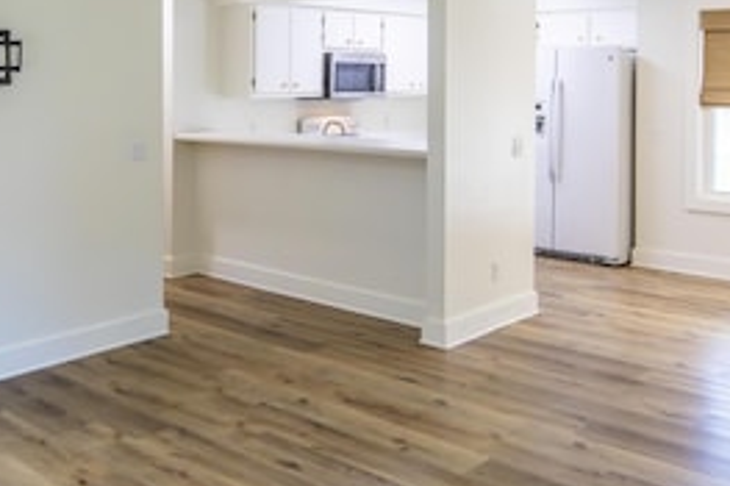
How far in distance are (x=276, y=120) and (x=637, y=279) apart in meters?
3.18

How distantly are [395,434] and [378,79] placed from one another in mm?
4493

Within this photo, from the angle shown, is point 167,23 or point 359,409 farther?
point 167,23

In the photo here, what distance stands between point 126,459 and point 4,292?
4.43 ft

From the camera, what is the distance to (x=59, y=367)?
15.6 feet

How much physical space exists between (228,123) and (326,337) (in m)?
2.60

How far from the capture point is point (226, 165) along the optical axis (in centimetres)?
683

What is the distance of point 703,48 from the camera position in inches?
286

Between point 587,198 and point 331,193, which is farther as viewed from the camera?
point 587,198

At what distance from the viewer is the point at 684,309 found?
6398mm

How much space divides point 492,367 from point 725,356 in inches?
52.4

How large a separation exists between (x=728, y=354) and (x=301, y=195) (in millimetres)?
2815

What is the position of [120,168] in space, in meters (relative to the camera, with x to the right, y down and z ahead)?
(-1.36, -0.42, 4.96)

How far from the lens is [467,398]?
4.56m

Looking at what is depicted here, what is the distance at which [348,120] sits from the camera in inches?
327

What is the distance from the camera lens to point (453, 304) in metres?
5.41

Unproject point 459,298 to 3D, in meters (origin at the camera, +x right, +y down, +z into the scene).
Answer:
(0.53, 0.31, 5.46)

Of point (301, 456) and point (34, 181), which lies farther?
point (34, 181)

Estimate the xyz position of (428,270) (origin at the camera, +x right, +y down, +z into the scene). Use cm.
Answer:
(35, 15, 541)

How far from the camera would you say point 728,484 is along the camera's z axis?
3.71 m

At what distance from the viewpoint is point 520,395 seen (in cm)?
462

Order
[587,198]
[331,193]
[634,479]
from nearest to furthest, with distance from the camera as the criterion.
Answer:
[634,479]
[331,193]
[587,198]

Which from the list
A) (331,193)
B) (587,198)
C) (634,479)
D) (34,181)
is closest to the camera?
(634,479)
